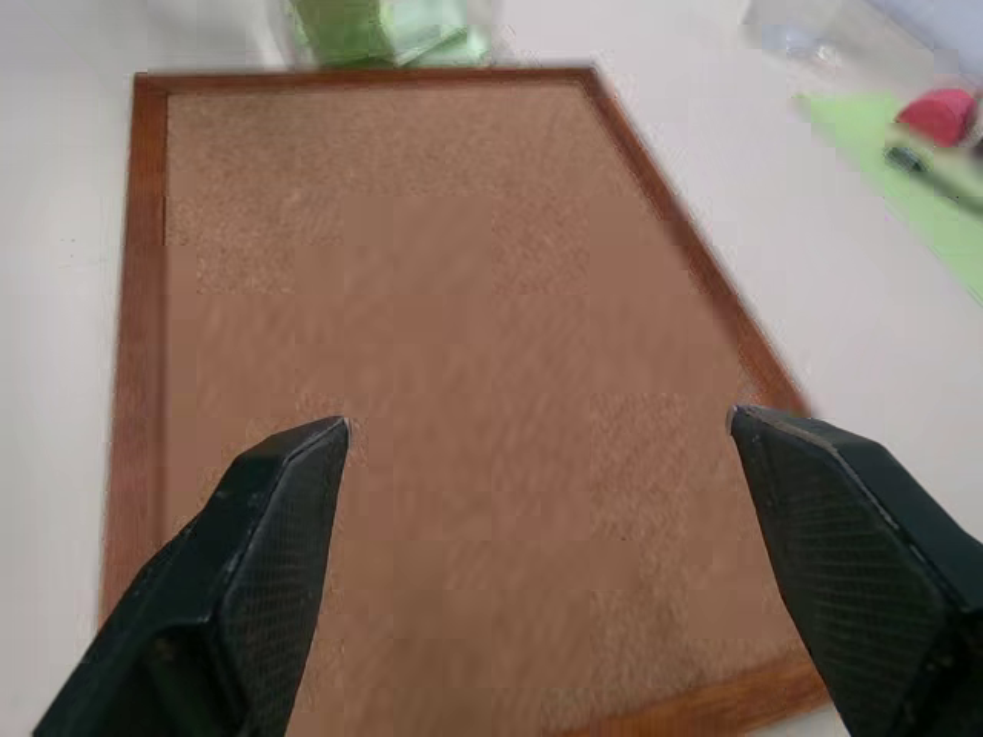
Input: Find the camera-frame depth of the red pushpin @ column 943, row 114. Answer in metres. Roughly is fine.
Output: 0.43 metres
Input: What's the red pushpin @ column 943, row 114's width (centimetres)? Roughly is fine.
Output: 4 centimetres
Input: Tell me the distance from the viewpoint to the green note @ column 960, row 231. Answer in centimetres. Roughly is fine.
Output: 39 centimetres
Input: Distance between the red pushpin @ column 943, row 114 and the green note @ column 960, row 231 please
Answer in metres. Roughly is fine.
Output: 0.11 metres
